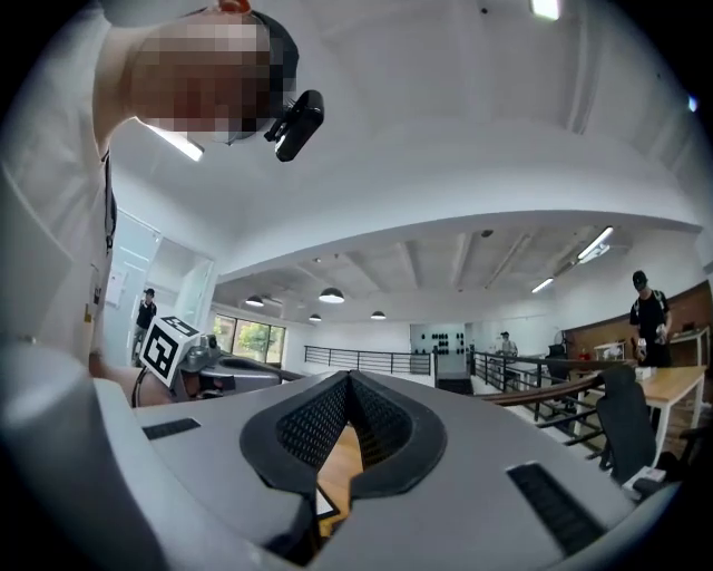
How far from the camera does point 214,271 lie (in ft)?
7.749

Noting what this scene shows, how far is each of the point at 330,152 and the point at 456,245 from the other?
363.1cm

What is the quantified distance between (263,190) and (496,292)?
8.355 metres

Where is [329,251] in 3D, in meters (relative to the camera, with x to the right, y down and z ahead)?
(-0.276, -0.343, 1.681)

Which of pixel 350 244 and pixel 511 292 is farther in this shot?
pixel 511 292

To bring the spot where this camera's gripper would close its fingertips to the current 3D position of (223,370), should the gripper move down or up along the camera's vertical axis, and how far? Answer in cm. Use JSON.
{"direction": "down", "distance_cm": 5.5}

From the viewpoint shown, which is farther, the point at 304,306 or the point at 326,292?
the point at 304,306

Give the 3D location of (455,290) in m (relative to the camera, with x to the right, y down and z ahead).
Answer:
(4.124, 0.220, 6.452)

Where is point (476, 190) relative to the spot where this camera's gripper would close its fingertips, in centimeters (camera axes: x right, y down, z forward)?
(98.7, -83.1, 99.3)

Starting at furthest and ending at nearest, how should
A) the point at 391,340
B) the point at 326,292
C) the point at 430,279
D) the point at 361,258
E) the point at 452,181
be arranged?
the point at 391,340 > the point at 430,279 > the point at 361,258 > the point at 326,292 > the point at 452,181

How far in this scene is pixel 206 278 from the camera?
7.396ft

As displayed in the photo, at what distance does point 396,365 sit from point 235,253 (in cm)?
680.2

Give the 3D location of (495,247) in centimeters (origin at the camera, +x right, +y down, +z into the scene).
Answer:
(362.7, -99.9, 362.0)

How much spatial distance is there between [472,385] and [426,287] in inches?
159.50

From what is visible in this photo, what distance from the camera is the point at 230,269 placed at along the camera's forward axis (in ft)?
7.745

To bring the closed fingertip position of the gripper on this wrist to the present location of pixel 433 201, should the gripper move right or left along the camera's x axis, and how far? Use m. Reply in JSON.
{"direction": "right", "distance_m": 0.642}

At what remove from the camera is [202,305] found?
210.3 cm

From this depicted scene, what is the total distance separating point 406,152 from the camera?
1.603 meters

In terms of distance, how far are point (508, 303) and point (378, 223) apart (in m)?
7.344

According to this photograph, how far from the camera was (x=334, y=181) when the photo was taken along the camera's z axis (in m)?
1.919

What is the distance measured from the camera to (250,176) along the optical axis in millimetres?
2368

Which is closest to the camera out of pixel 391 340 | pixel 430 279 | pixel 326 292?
pixel 326 292

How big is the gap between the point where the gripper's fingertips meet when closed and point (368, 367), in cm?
763.1

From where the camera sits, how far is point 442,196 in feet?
3.956

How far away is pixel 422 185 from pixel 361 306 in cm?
645.7

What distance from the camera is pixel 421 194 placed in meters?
1.301

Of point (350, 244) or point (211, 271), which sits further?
point (211, 271)
